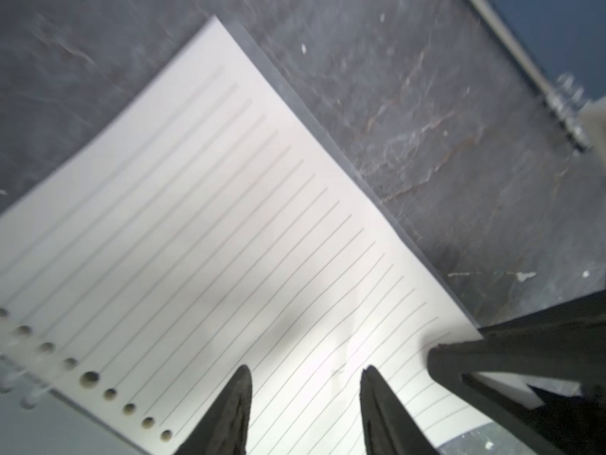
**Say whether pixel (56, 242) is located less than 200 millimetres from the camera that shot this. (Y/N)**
Y.

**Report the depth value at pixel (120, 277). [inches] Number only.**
4.3

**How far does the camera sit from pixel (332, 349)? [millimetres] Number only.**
131

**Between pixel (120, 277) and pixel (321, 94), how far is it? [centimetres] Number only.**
12.0

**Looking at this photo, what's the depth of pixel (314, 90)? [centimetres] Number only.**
12.6

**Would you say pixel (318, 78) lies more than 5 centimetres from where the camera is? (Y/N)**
Y.

